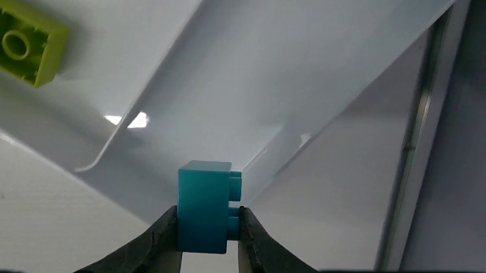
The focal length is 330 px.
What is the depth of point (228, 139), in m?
0.210
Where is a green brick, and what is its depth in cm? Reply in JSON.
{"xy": [8, 34], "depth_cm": 16.2}
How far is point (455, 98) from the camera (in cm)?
19.9
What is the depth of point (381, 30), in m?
0.171
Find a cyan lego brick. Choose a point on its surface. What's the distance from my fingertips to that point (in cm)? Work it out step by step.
Where the fingertips would meet: pixel (209, 213), depth: about 14.9 cm
Cyan lego brick: pixel (208, 222), depth: about 12.3 cm
Ahead = object depth - fingertip depth = 12.3 - 14.9 = -2.6 cm
Right of the fingertips: about 0.1 cm
Down from the fingertips: about 0.0 cm
Straight-line distance = sqrt(ahead^2 + right^2 + down^2) = sqrt((-2.6)^2 + 0.1^2 + 0.0^2) = 2.6 cm
